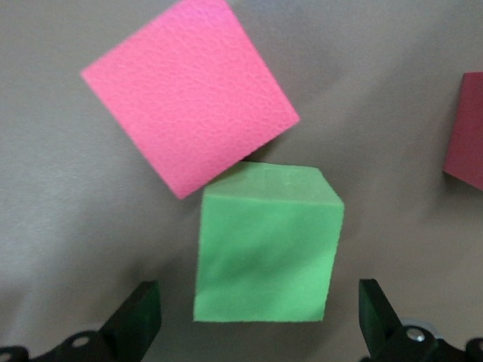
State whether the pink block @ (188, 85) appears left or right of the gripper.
Left.

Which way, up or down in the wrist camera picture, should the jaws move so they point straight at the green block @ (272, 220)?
Up.

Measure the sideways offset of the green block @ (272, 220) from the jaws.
7 millimeters to the right.

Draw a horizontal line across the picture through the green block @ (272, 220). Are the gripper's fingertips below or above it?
Below.

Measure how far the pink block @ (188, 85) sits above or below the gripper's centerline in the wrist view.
91 millimeters up.

